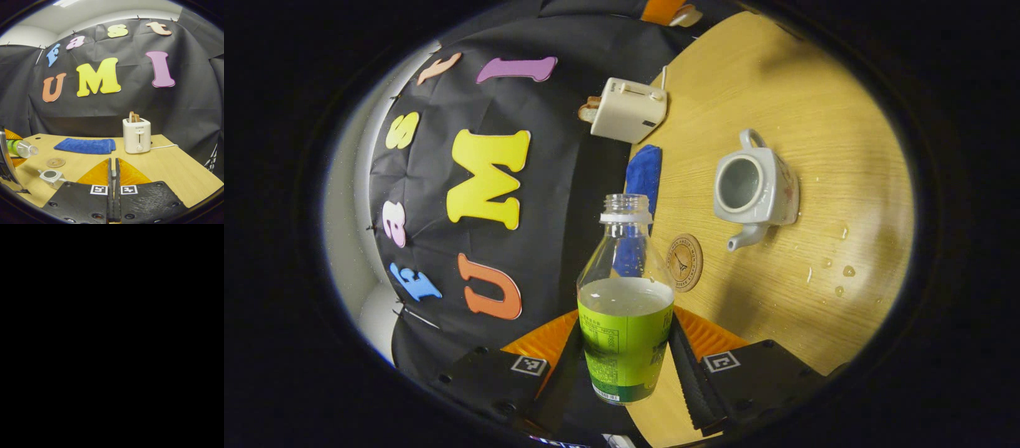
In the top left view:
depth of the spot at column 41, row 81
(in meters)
I'd estimate 0.869 m.

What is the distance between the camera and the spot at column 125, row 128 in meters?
Estimated at 0.446 m.

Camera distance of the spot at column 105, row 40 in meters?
Maybe 0.687 m.

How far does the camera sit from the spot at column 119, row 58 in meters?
It's roughly 0.642 m from the lens.

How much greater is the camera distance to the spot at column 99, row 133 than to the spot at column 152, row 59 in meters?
0.180 m behind.

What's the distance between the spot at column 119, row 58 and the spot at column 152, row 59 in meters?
approx 0.244 m

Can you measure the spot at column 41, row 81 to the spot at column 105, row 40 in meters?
I'd say 0.829 m.

